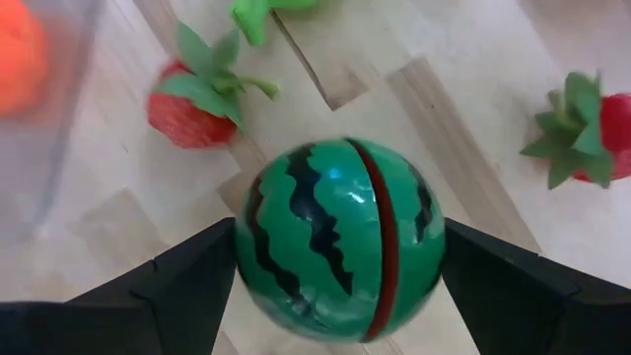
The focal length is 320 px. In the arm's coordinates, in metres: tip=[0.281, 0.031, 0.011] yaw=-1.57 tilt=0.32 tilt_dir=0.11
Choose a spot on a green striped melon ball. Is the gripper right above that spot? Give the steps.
Green striped melon ball: at (339, 242)
Going straight down, the gripper lands at: (345, 229)
Gap right in the picture ≈ -0.003 m
Gap up in the picture ≈ 0.004 m
Picture right, in the arm's axes = (cos(yaw), sin(yaw)) = (cos(-1.57), sin(-1.57)) = (0.001, -1.000)
Picture up, in the arm's axes = (-sin(yaw), cos(yaw)) = (1.000, 0.001)
Move = gap right · picture right + gap up · picture up = -0.003 · (0.001, -1.000) + 0.004 · (1.000, 0.001) = (0.004, 0.003) m
Target = tip + move = (0.281, 0.031) + (0.004, 0.003) = (0.285, 0.034) m
Length of the move = √(0.004² + 0.003²) = 0.005 m
Lined up (within 0.02 m)? 0.005 < 0.02, so yes
